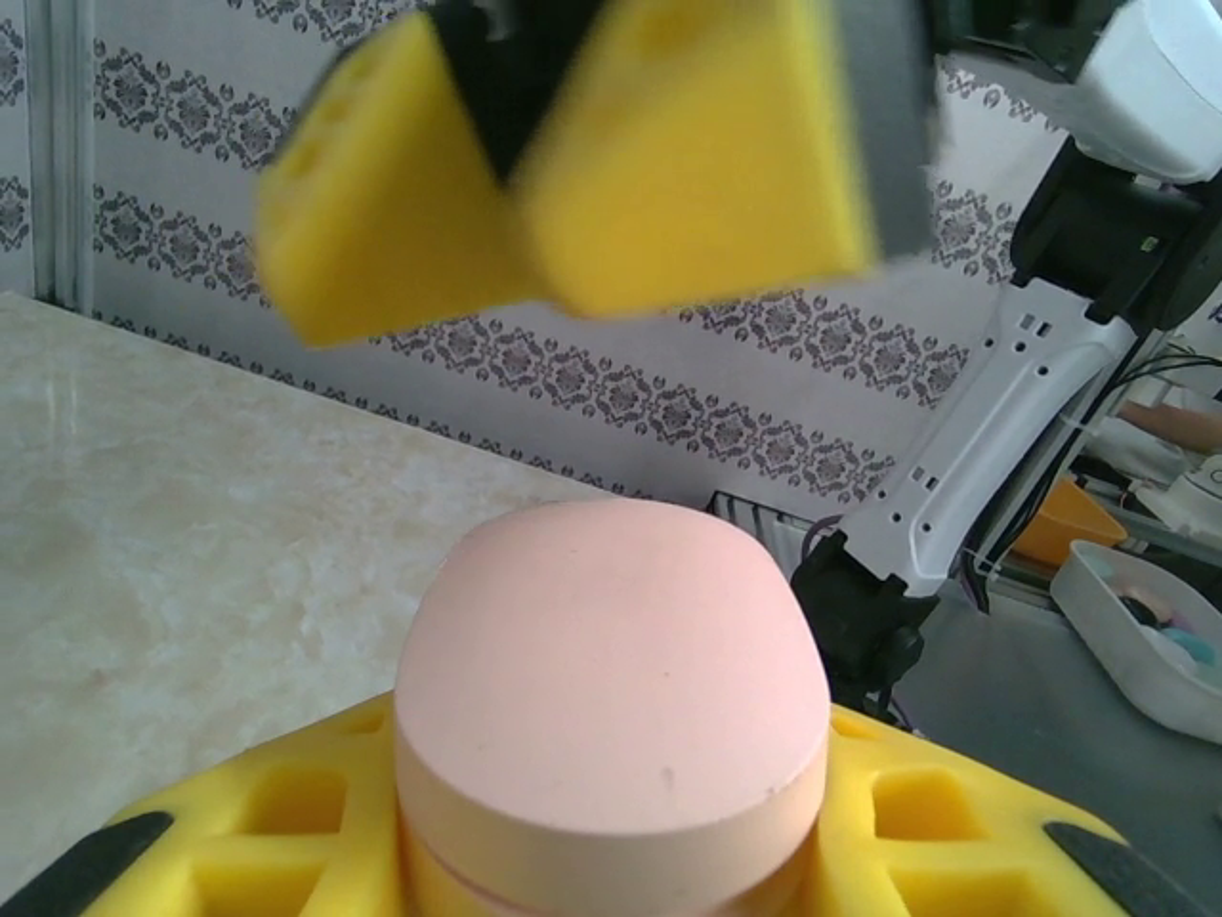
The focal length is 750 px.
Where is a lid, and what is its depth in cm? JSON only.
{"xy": [613, 707], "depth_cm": 6.5}
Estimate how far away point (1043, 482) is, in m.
0.750
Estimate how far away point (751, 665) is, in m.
0.070
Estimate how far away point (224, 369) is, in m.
0.725
